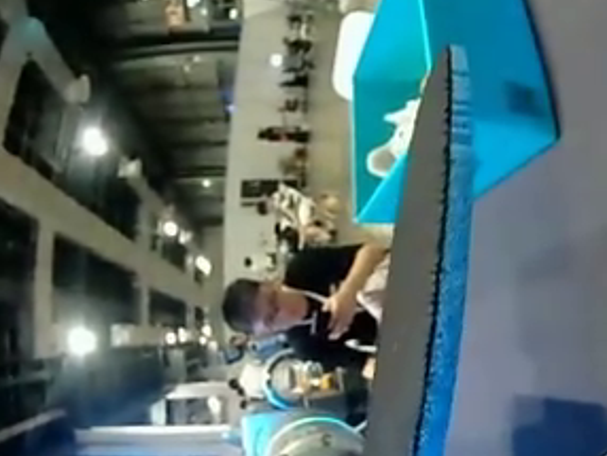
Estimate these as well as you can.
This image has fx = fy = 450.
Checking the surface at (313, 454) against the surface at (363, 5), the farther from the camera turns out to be the surface at (363, 5).
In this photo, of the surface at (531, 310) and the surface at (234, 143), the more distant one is the surface at (234, 143).
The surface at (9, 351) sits 4.91 m from the camera.
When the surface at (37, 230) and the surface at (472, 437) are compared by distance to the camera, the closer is the surface at (472, 437).
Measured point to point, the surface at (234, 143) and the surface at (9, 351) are 4.71 m apart.
